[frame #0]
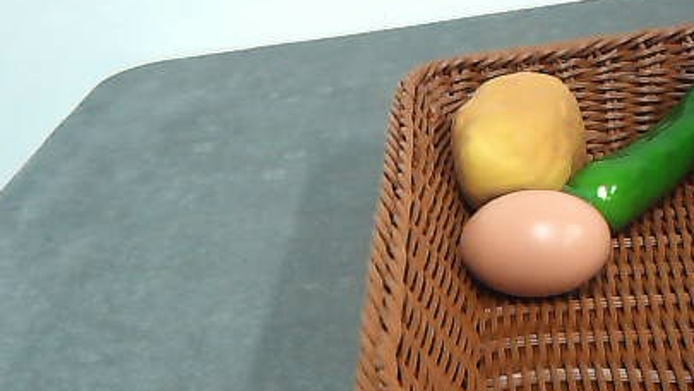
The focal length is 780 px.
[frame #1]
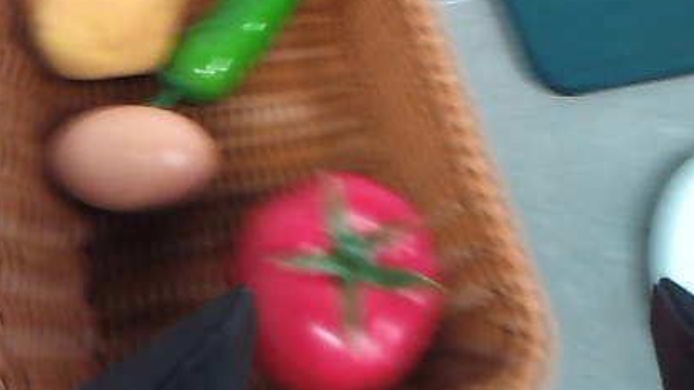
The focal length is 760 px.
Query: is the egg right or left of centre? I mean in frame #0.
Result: right
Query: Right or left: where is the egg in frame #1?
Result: left
